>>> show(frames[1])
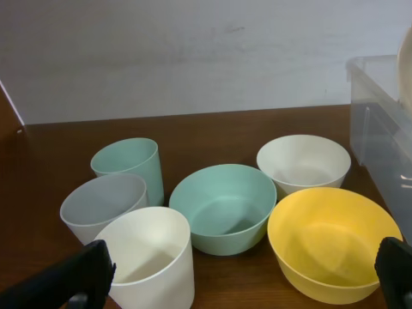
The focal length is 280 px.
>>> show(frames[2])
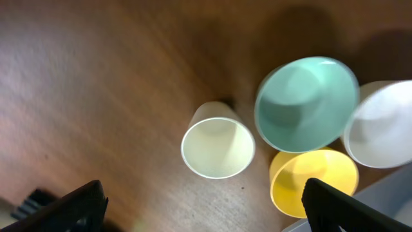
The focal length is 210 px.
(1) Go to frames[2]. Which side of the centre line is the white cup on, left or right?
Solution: right
